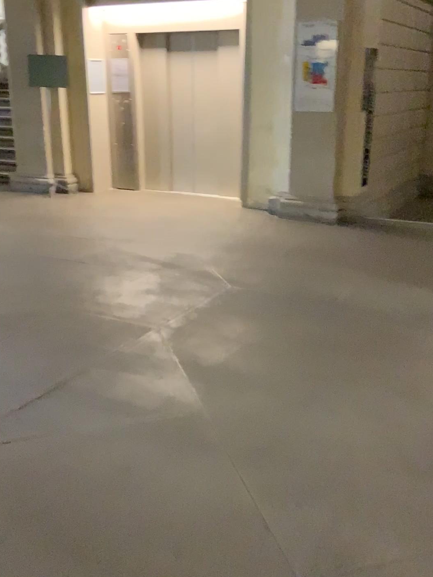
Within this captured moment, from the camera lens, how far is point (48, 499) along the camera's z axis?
244 centimetres

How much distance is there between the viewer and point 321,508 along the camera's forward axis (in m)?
2.41

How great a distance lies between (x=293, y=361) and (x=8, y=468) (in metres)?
1.66

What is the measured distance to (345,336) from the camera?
398 cm

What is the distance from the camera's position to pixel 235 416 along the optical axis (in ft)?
10.1

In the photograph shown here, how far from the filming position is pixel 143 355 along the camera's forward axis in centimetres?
374

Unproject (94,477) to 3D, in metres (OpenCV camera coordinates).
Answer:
(-0.48, 0.74, 2.58)

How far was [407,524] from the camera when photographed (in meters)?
2.32

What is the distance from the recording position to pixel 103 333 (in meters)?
4.04

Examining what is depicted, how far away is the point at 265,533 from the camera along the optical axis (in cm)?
228

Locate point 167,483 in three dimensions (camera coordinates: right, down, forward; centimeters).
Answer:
(-19, 76, 255)

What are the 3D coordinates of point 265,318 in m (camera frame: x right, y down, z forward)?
(0.32, 0.20, 4.27)

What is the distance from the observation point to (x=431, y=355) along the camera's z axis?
3.73 meters

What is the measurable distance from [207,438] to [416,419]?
38.6 inches
